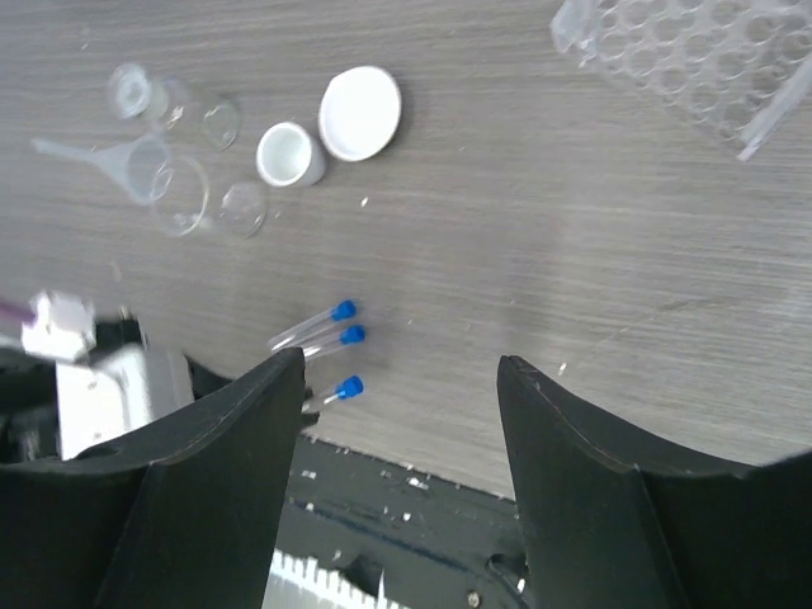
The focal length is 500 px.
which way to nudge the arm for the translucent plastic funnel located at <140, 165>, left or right Left!
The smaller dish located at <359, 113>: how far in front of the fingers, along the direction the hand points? Looks like 10.0 inches.
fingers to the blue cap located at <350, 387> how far Close to 7.4 inches.
